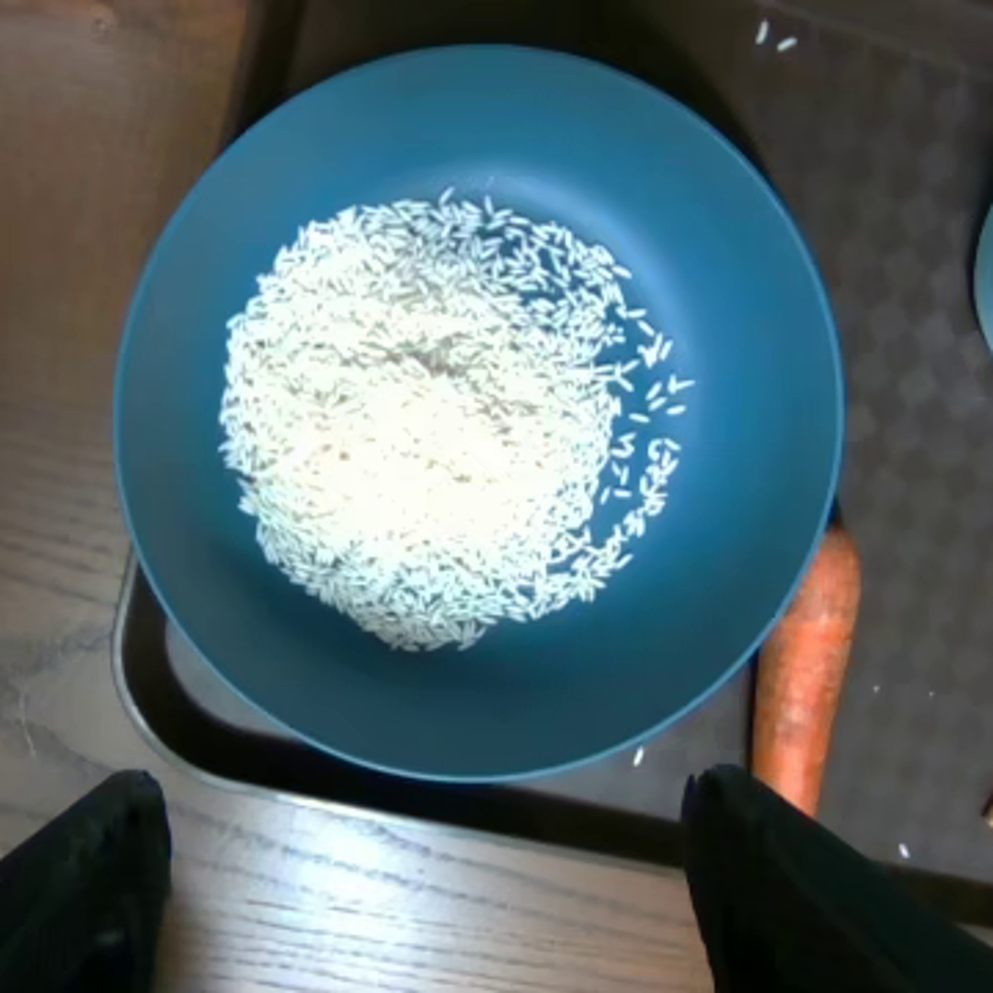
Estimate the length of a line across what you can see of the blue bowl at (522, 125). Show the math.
Physical span ~ 20.4 cm
Opposite edges: (117, 413), (842, 413)
Span in the image = 842 - 117 = 725 px
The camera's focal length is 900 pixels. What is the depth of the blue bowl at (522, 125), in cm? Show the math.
Distance from the camera = focal length * physical span / span in the image = 900 * 20.4 / 725 = 25.3 cm
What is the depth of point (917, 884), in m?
0.333
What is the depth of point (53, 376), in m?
0.281
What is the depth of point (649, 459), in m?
0.299
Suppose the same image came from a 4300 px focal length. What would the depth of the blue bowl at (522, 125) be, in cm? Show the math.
Distance from the camera = focal length * physical span / span in the image = 4300 * 20.4 / 725 = 121.0 cm
